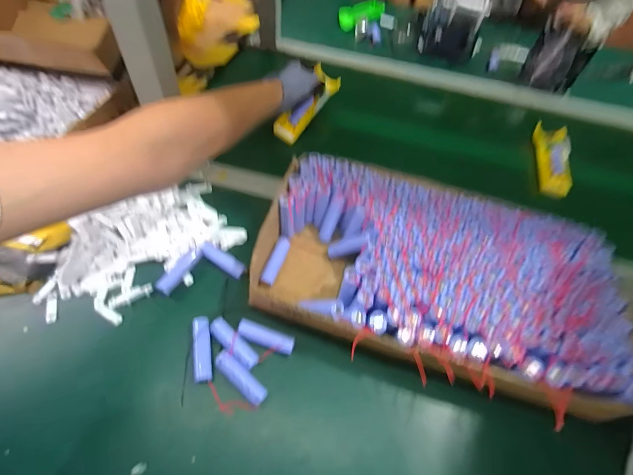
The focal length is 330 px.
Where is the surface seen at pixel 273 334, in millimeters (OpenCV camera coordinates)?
(-49, 108, 378)

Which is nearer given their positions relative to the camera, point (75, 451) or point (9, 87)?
point (75, 451)

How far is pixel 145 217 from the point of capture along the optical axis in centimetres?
44.8

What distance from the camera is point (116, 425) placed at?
34.3 cm

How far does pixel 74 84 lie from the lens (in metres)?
0.493

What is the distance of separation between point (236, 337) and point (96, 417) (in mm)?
158

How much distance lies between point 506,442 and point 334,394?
0.193 metres

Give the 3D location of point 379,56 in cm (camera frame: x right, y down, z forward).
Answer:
(15.1, -43.3, 79.8)

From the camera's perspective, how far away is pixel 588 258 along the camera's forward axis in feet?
1.336

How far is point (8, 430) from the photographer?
32.8cm

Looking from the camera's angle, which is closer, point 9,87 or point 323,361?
point 323,361

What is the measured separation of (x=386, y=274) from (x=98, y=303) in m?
0.336

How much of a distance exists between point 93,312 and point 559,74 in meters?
0.967

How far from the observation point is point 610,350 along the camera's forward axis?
1.120 feet

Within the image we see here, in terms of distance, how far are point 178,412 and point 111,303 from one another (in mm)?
149

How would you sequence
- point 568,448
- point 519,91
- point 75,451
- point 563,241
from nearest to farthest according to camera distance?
point 75,451 → point 568,448 → point 563,241 → point 519,91

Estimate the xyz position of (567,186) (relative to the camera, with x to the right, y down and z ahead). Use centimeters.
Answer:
(43.6, -8.9, 58.5)

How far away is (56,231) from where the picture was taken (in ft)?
1.405

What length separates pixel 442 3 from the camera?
0.761 metres

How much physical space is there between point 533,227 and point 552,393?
20.0 centimetres

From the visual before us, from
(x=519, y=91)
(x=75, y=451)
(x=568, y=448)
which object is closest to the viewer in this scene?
(x=75, y=451)

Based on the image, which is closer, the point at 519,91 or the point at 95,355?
the point at 95,355

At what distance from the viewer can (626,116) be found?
0.734 m
